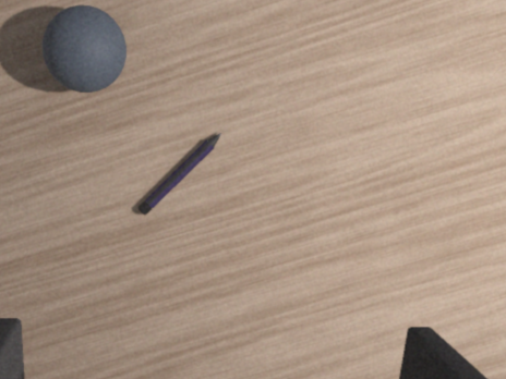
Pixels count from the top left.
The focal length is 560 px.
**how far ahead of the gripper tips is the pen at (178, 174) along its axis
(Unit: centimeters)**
Looking down the gripper's axis, the fingertips are behind the pen at (178, 174) by 33.1 cm.

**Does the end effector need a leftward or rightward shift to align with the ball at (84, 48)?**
From the hand's current position, the ball at (84, 48) is to the left.

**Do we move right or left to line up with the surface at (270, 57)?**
Relative to my fingers, the surface at (270, 57) is on my right.

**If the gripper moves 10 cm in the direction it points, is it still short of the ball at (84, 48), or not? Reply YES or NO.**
YES

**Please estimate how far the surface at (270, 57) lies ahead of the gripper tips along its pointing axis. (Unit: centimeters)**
The axial distance from the jaws to the surface at (270, 57) is 34.4 cm.

